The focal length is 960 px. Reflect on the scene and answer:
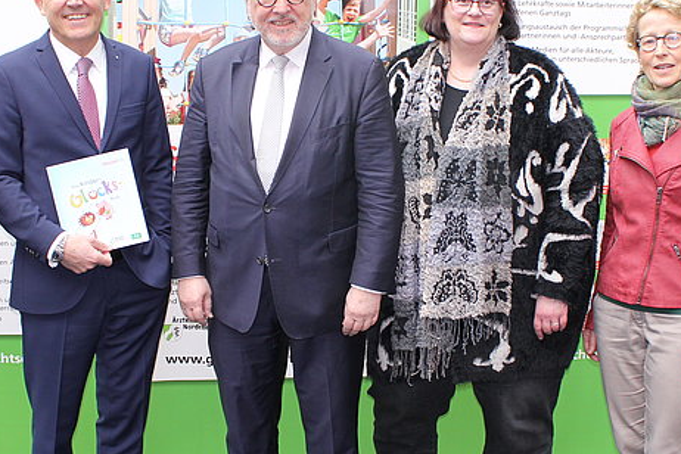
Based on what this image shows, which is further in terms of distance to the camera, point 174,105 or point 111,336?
point 174,105

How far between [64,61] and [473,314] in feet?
4.12

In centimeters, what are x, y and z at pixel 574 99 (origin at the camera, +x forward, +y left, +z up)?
(253, -62, 34)

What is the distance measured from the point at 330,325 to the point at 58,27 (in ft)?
3.33

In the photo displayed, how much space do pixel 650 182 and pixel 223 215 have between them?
1.08m

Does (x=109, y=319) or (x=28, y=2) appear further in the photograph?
(x=28, y=2)

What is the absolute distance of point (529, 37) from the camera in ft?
10.2

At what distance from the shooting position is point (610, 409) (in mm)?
2573

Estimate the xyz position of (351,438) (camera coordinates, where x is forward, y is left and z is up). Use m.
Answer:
(2.60, -0.03, -0.58)

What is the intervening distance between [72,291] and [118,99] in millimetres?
498

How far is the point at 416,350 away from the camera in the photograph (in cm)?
263

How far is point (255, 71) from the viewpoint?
8.09 feet

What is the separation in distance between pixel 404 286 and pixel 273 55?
0.71m

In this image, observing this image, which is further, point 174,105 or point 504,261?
point 174,105

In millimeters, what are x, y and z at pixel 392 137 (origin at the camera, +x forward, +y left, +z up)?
(2446, -134, 228)

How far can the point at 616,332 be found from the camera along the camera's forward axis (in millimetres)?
2493

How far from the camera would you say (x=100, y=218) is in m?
2.36

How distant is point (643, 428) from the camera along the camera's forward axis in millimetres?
2534

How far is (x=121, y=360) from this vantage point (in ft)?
8.30

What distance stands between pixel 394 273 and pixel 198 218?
53 centimetres

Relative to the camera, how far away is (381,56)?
3.11 m
